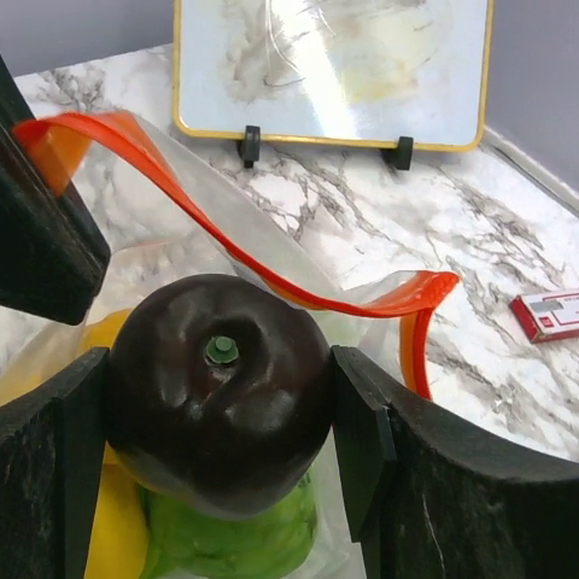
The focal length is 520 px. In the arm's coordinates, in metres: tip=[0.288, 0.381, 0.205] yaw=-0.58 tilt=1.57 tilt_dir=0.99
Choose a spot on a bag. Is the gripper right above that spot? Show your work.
Bag: pixel (177, 234)
Where the gripper would land: (223, 357)
Error right in the image ≈ -0.022 m
Error up in the image ≈ 0.231 m
Image right, in the arm's axes = (cos(yaw), sin(yaw)) = (cos(-0.58), sin(-0.58)) = (0.836, -0.548)
Image up, in the arm's axes = (-sin(yaw), cos(yaw)) = (0.548, 0.836)
Move = error right × image right + error up × image up = -0.022 × (0.836, -0.548) + 0.231 × (0.548, 0.836) = (0.108, 0.205) m
Target = tip + move = (0.288, 0.381) + (0.108, 0.205) = (0.396, 0.586) m
Length of the move = √(0.108² + 0.205²) = 0.232 m
Lined up (within 0.02 m)? 0.232 ≥ 0.02, so no
